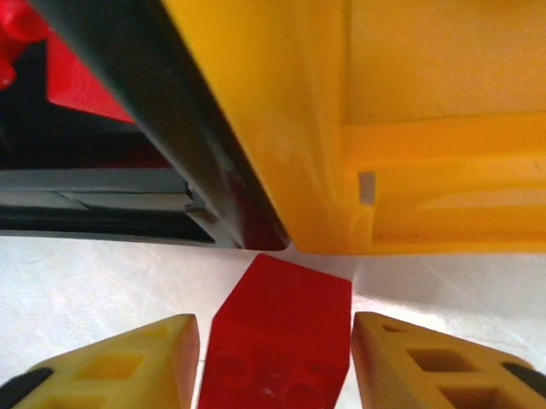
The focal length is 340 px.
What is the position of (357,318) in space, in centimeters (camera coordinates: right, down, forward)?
(2.3, 3.0, 8.8)

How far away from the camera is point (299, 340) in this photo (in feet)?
0.246

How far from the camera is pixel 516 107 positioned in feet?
0.264

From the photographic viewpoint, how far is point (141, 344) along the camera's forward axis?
0.238ft

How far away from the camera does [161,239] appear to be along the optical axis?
0.261 ft

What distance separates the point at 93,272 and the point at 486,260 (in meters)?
0.136

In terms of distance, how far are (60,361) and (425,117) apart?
0.099m

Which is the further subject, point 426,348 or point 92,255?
point 92,255

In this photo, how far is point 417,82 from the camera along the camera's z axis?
0.083 meters

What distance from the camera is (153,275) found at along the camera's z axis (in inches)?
4.88

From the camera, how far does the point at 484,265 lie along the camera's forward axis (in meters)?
0.094

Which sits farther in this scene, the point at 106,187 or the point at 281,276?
the point at 281,276

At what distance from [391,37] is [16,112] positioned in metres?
0.121

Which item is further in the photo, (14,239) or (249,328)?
(14,239)

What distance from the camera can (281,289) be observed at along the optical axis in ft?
0.305

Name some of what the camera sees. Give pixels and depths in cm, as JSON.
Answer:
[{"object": "containers", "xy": [281, 112], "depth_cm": 3.4}]

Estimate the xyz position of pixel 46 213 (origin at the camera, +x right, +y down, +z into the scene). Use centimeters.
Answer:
(-5.7, 0.2, 8.5)

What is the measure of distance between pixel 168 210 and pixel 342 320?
0.166 ft
